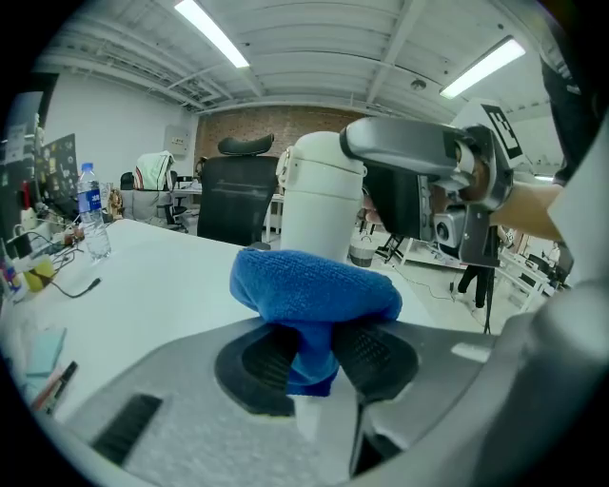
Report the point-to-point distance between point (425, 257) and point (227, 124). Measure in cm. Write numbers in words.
Four hundred seventy-seven centimetres

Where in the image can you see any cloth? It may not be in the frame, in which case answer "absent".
(313, 284)

